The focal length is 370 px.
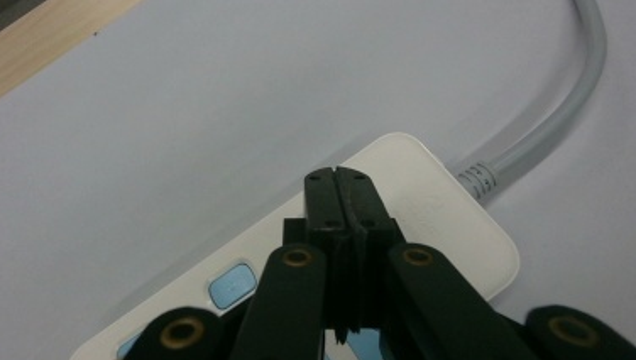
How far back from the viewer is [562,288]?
0.491ft

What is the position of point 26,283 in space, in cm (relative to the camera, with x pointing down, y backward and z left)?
(5.3, -18.4, 15.1)

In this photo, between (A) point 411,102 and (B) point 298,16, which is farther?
(B) point 298,16

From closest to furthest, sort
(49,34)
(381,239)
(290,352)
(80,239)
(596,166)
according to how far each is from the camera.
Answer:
(290,352), (381,239), (596,166), (80,239), (49,34)

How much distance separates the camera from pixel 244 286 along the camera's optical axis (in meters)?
0.138

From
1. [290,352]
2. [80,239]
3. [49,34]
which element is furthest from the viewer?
[49,34]

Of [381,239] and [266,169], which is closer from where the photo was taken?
[381,239]

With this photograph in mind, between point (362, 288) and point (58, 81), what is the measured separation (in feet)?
0.827

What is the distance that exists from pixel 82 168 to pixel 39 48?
150 mm

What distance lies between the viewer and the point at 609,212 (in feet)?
0.516

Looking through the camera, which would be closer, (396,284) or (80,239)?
(396,284)

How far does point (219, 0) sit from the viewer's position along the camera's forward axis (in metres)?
0.235

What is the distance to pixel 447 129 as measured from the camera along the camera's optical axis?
0.590 ft

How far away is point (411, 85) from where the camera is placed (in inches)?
7.53

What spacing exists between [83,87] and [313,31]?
0.494 feet

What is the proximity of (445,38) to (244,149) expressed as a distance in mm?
124

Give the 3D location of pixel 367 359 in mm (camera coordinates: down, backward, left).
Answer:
(60, -124, -17)

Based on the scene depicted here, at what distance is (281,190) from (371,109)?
0.062 meters

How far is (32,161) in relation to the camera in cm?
21.1

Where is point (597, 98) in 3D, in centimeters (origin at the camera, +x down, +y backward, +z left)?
(-3.8, -17.5, -13.1)

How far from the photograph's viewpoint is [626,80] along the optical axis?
0.177m

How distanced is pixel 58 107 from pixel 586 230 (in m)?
0.292

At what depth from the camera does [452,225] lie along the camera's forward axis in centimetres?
13.5
